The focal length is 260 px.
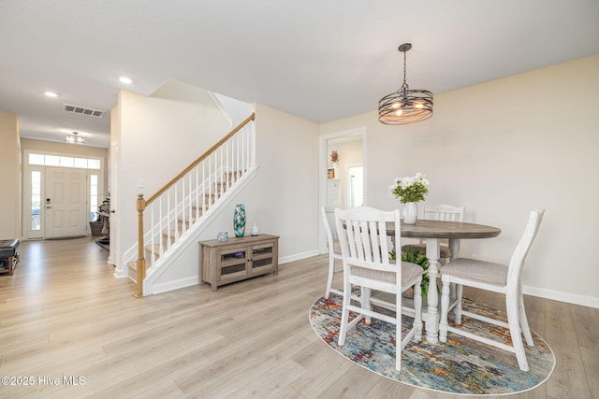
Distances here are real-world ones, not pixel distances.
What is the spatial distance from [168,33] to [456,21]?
8.08ft

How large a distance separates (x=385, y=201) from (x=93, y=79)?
436 cm

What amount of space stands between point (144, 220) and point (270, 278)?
6.69 feet

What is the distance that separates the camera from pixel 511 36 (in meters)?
2.33

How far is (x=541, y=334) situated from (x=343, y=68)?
3089 millimetres

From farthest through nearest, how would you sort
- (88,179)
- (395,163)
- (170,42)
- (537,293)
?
(88,179), (395,163), (537,293), (170,42)

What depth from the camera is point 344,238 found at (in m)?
2.07

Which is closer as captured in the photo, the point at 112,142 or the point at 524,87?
the point at 524,87

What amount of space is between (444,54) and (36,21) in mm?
3693

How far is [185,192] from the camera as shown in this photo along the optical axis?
4203 mm

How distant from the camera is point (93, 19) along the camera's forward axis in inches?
84.8

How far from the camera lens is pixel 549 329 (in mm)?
2207

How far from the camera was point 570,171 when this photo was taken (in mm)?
2777

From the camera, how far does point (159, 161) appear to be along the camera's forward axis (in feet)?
13.2

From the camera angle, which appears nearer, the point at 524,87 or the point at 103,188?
the point at 524,87

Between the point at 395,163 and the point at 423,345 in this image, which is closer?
the point at 423,345

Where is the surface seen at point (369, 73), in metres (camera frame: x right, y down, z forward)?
(0.81, -1.47, 3.04)

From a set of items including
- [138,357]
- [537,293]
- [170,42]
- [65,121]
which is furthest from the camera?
[65,121]

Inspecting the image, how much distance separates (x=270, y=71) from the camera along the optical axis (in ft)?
9.95

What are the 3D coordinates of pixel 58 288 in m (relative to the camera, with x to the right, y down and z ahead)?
(-2.87, 1.06, 3.10)

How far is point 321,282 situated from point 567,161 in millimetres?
3057

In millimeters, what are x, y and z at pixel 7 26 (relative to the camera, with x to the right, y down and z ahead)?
(-2538, -1507, 2268)

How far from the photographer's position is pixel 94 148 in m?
7.66
